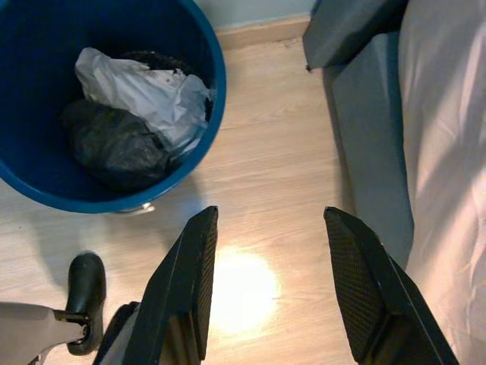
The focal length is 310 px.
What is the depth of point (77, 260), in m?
0.580
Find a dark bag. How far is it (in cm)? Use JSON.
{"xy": [114, 145], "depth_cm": 47.2}
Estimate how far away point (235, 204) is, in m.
0.637
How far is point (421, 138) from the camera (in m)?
0.341
